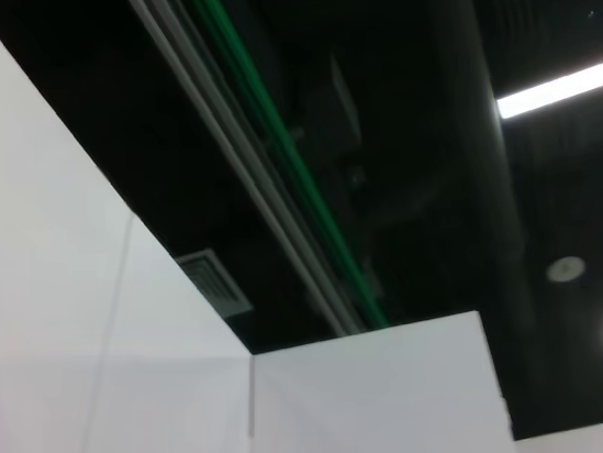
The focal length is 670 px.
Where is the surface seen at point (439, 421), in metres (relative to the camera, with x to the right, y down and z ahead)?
(0.208, 0.295, 1.019)

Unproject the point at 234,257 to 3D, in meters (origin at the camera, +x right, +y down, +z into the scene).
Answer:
(-0.327, 0.153, 3.247)

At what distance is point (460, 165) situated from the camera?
317.2 cm

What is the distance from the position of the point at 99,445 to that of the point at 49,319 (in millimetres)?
145

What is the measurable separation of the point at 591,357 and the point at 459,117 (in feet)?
8.186

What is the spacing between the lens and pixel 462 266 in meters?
3.773

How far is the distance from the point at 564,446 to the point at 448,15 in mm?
1627

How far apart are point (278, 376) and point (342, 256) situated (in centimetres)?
226.1

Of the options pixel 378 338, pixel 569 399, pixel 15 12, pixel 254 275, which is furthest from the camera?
pixel 569 399

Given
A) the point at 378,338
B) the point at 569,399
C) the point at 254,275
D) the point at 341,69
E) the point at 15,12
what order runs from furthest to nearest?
the point at 569,399
the point at 254,275
the point at 341,69
the point at 15,12
the point at 378,338

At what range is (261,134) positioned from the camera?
109.85 inches

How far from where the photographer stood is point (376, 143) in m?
3.015

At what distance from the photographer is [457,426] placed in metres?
1.007

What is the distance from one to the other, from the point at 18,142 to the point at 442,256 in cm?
317.8

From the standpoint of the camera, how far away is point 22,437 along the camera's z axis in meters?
0.594

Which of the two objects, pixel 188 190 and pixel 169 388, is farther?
pixel 188 190

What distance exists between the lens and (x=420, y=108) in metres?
2.892

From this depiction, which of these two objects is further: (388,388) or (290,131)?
(290,131)

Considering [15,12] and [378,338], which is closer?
[378,338]

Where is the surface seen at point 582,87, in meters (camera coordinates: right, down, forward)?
(1.169, -0.579, 2.872)

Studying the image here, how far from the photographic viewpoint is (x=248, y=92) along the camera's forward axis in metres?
2.615

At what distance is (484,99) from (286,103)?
84.8 centimetres

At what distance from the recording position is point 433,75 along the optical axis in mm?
2772
